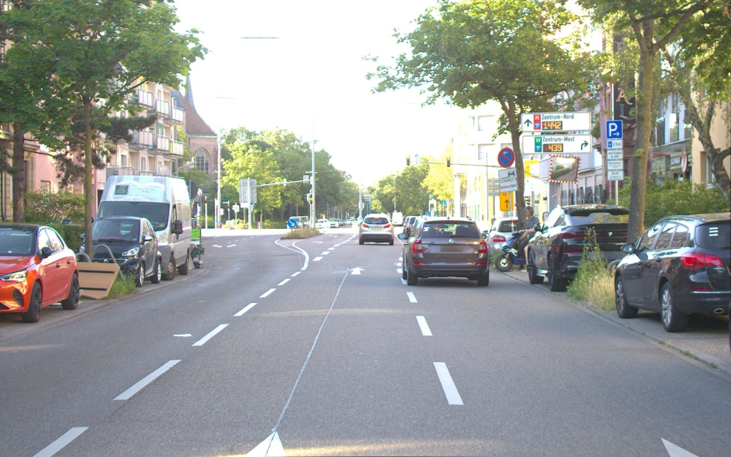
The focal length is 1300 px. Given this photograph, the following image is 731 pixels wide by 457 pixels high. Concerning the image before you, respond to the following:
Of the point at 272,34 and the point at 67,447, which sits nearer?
the point at 67,447

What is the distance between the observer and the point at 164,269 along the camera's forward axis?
99.0ft

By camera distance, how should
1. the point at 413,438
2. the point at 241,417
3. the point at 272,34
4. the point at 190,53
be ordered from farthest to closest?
the point at 272,34 > the point at 190,53 > the point at 241,417 > the point at 413,438

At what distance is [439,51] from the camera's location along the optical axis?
1442 inches

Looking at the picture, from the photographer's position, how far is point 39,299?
1907 centimetres

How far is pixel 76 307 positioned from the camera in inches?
870

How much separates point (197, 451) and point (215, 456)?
0.26 metres

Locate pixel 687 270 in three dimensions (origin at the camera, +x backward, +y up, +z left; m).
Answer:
(-16.16, -0.58, -4.01)

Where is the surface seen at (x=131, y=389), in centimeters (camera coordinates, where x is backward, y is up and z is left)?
(-1172, -148, 207)

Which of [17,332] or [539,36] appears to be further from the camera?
[539,36]

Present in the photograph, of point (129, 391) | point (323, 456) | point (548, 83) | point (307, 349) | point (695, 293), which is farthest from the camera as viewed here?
point (548, 83)

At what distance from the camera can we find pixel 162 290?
92.8ft

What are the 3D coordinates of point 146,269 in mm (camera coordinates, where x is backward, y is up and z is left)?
(-28691, -991, 4771)

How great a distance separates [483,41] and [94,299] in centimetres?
1396

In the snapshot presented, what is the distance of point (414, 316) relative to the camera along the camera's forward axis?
19.5 metres

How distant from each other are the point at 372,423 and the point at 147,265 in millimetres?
19753

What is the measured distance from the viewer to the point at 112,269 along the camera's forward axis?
24803 millimetres

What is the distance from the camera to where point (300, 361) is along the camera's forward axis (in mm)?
13515

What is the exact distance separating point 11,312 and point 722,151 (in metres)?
25.3

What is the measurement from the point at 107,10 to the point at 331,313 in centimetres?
827

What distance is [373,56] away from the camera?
119 ft

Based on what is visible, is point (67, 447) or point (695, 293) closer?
point (67, 447)

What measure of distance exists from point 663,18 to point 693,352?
866 centimetres
